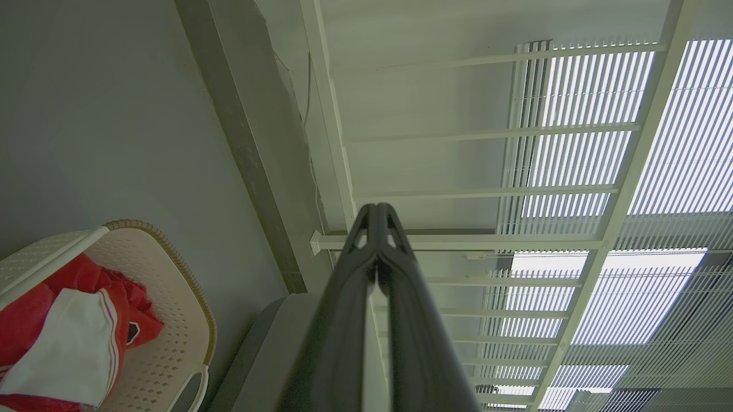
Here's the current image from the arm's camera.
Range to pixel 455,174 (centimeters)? 106.3 cm.
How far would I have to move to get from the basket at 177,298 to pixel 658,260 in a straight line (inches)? 61.1 in.
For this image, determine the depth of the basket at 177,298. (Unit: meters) 0.425 m.
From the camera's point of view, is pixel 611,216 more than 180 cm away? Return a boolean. False
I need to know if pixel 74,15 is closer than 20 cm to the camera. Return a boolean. False
